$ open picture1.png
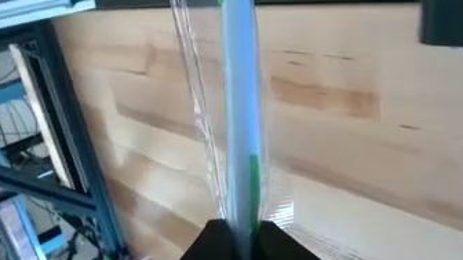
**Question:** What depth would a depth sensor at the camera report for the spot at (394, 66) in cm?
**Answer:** The camera is 18.2 centimetres from the spot at (394, 66).

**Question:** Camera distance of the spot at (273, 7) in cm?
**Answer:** I'd estimate 22.0 centimetres.

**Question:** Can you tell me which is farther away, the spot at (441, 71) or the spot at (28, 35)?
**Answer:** The spot at (28, 35).

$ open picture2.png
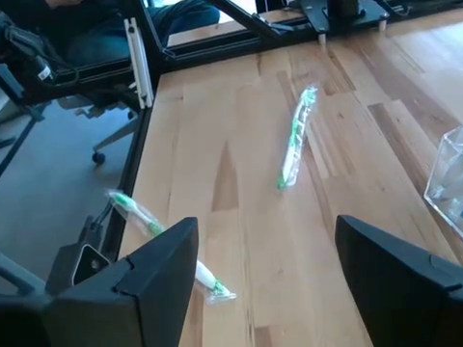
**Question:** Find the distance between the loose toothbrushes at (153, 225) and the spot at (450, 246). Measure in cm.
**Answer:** Looks like 28.2 centimetres.

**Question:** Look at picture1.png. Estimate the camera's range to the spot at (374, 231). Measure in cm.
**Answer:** Approximately 22.5 centimetres.

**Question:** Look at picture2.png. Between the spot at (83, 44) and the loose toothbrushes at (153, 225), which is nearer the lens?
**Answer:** The loose toothbrushes at (153, 225) sits closer.

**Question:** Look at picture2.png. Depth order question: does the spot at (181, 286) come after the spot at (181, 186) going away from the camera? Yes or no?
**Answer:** no

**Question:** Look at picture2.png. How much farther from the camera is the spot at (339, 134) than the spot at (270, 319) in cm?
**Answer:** The spot at (339, 134) sits 12.9 centimetres further back.

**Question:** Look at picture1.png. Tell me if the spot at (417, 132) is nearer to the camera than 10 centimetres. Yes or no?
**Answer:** no

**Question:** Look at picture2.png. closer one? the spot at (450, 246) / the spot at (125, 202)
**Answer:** The spot at (450, 246), I think.

